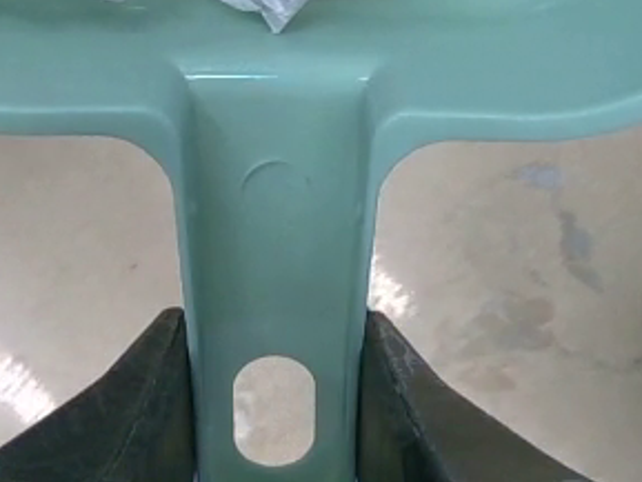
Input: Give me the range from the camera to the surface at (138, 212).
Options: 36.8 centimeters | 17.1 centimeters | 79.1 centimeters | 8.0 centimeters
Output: 36.8 centimeters
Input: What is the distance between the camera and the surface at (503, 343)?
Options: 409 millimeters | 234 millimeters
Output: 409 millimeters
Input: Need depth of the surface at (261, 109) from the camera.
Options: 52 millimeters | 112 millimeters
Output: 112 millimeters
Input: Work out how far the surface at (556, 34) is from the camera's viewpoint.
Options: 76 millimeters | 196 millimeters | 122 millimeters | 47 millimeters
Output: 122 millimeters
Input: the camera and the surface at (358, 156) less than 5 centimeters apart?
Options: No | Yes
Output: No
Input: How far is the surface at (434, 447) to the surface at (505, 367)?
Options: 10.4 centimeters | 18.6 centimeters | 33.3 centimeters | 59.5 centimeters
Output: 33.3 centimeters
